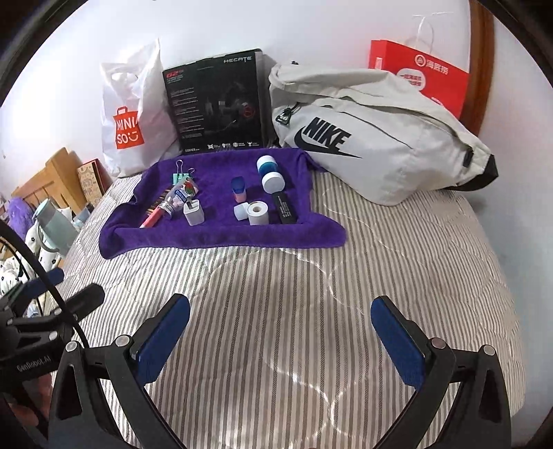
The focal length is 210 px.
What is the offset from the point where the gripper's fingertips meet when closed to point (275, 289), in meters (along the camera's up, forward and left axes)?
(-0.029, 0.119, 0.008)

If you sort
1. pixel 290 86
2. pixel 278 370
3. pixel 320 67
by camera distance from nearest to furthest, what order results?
pixel 278 370, pixel 290 86, pixel 320 67

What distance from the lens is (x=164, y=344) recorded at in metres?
0.075

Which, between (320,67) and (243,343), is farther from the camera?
(320,67)

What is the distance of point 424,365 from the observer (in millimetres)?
54

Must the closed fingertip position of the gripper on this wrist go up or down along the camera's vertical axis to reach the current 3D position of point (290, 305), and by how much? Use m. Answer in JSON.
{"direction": "down", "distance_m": 0.045}

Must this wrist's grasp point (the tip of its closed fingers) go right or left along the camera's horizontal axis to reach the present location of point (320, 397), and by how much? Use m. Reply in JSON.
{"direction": "right", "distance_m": 0.038}

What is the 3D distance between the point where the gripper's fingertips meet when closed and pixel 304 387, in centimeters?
12.6

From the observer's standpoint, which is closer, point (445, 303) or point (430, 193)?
point (445, 303)

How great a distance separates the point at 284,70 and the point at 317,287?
39.4 cm

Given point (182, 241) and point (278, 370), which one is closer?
point (278, 370)

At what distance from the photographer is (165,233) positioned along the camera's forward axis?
0.888 ft

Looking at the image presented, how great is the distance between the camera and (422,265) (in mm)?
253

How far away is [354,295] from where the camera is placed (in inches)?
9.29

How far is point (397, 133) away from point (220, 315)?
33.1 centimetres

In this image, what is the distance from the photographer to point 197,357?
0.637ft

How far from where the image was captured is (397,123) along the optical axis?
23.8cm

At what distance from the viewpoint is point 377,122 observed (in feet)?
0.846

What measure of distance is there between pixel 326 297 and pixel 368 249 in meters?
0.095

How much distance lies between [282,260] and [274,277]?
1.00 inches

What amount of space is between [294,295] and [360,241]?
0.121m

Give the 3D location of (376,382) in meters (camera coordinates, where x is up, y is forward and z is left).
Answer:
(-0.154, 0.166, -0.100)

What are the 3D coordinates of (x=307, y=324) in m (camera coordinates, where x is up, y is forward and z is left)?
(-0.099, 0.218, -0.029)

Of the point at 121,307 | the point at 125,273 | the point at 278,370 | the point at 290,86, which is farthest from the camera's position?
the point at 290,86

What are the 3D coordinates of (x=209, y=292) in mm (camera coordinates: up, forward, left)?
(-72, 248, 89)

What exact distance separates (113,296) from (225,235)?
0.686ft

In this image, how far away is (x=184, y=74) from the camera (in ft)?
1.036
